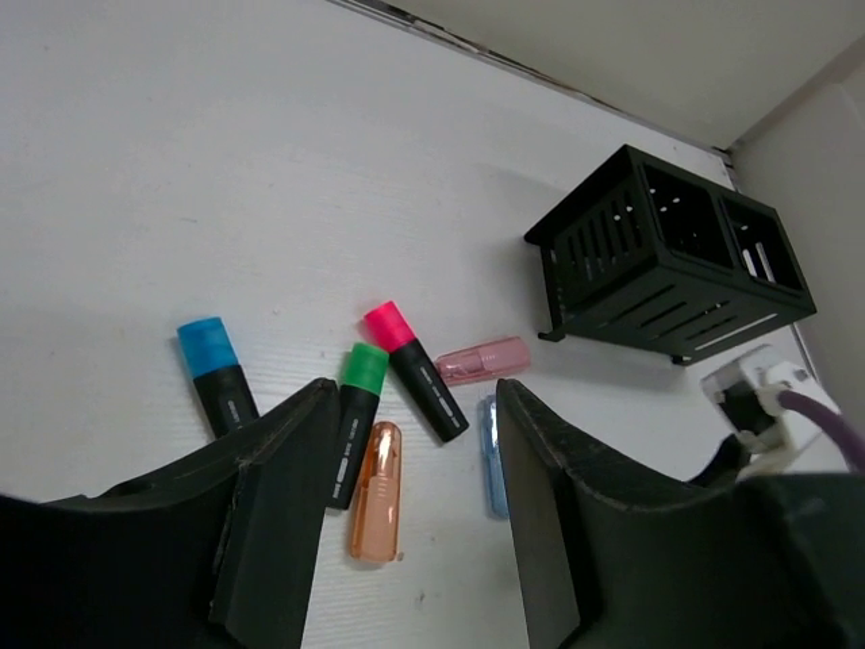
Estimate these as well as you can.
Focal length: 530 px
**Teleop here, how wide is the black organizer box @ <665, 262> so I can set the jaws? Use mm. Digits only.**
213

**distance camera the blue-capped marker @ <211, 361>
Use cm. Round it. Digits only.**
30

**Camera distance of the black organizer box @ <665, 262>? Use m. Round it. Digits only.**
0.35

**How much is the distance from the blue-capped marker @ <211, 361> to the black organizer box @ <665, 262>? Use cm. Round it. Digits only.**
29

